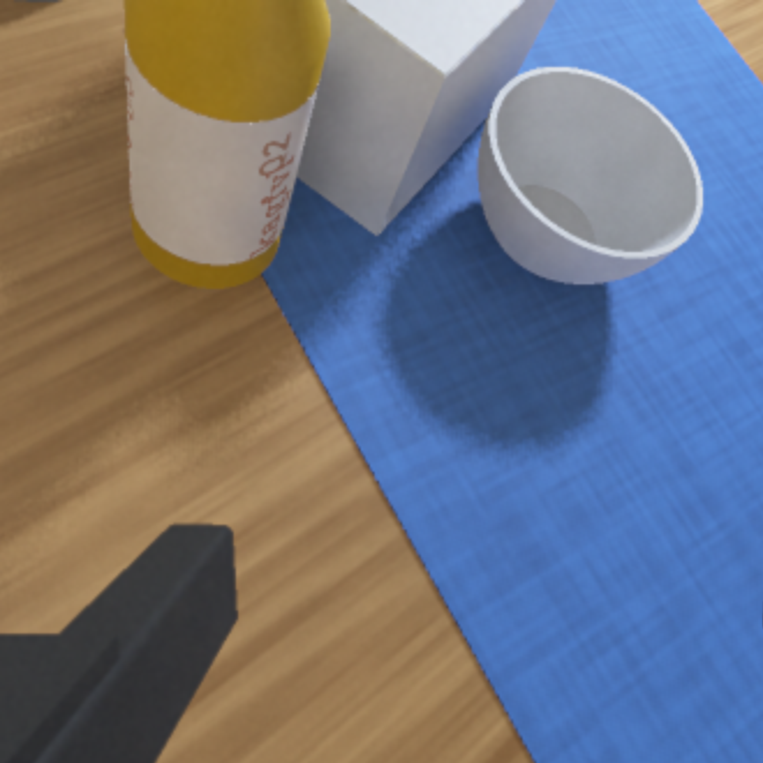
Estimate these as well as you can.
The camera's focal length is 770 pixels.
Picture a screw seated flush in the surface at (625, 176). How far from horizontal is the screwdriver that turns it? Approximately 27°.
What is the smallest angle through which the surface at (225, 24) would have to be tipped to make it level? Approximately 65°.
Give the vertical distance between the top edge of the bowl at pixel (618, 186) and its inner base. Approximately 4.3 centimeters.
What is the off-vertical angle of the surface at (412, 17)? Approximately 90°.
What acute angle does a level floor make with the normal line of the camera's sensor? Approximately 60°.
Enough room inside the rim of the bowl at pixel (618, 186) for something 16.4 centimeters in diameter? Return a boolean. False
